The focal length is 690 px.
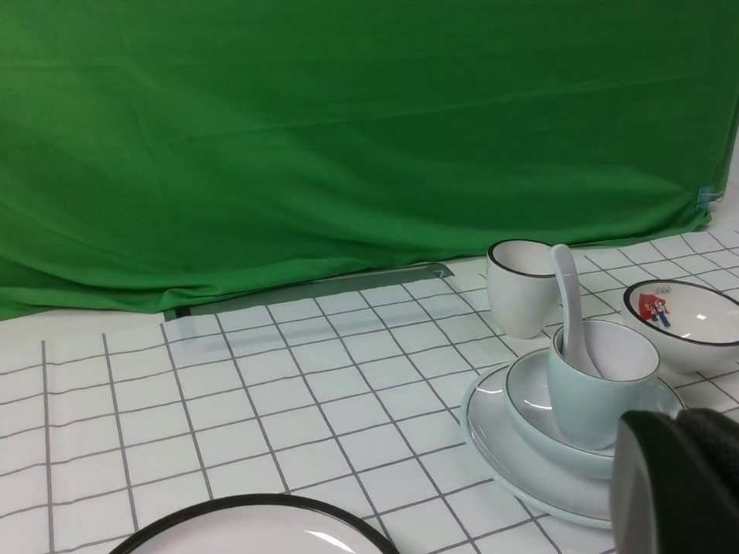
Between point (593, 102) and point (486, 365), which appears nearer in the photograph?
point (486, 365)

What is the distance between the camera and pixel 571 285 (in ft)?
1.606

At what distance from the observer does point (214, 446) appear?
1.631 ft

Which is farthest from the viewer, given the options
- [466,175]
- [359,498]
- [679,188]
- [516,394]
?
[679,188]

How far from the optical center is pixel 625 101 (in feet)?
2.566

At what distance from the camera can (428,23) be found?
26.23 inches

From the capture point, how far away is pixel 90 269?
64.4 centimetres

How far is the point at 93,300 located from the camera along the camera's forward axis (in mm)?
643

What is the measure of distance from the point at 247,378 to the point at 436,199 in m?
0.298

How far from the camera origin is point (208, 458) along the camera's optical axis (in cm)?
48.8

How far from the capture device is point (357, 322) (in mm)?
652

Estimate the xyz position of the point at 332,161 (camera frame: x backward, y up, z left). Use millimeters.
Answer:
(-689, 114, 36)

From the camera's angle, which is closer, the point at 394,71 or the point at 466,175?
the point at 394,71

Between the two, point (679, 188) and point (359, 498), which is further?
point (679, 188)

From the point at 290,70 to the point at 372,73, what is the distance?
0.259 feet

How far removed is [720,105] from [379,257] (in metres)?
0.467

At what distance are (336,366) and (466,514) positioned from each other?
0.183 m

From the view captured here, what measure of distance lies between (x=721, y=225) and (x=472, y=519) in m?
0.664

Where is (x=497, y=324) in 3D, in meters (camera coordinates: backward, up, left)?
(-0.650, -0.045, -0.121)

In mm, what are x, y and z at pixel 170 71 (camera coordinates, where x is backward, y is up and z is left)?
(-607, 176, 169)

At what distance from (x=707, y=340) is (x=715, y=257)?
0.848 feet

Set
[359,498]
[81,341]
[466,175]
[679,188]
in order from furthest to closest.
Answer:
[679,188] → [466,175] → [81,341] → [359,498]

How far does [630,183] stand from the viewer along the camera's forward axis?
0.832 meters
